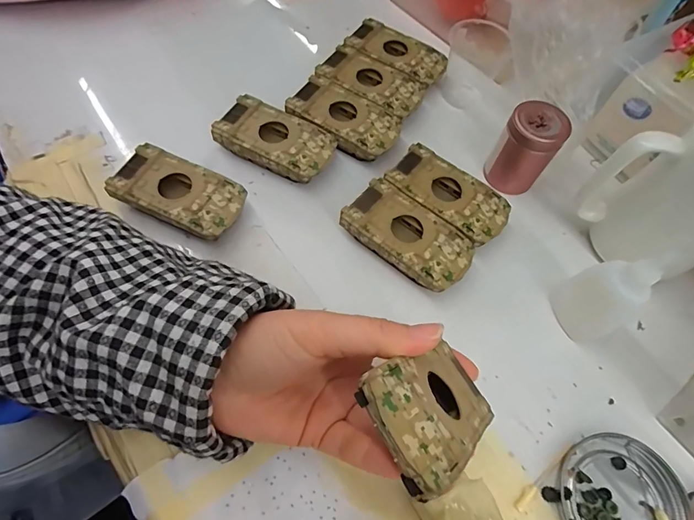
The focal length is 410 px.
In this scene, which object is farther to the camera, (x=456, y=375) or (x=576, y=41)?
(x=576, y=41)

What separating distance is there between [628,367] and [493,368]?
10.1 centimetres

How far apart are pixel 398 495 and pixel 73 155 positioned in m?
0.359

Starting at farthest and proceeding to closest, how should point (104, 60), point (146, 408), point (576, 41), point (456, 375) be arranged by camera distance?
point (104, 60), point (576, 41), point (456, 375), point (146, 408)

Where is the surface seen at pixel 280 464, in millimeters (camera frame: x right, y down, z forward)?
(-41, 124, 248)

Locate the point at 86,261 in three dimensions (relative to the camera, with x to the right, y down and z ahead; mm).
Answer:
(-133, 1, 208)

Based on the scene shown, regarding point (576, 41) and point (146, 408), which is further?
point (576, 41)

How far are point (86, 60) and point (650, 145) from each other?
0.523m

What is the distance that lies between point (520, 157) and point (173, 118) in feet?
1.404

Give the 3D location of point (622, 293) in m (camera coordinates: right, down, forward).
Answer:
(0.172, 0.021, 0.255)

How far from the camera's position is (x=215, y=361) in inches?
6.80

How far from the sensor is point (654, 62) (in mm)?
325

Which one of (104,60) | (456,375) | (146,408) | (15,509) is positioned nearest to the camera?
(146,408)

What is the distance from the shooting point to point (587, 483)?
0.255m

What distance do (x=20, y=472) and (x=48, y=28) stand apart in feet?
1.406

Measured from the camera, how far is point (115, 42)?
0.426 meters

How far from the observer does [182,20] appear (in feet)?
1.418

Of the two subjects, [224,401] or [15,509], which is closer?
[224,401]

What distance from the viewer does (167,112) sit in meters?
0.519

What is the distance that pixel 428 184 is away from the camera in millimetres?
324

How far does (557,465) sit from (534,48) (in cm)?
31.1

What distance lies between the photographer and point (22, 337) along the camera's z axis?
0.698 ft

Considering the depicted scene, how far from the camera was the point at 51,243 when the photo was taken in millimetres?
233
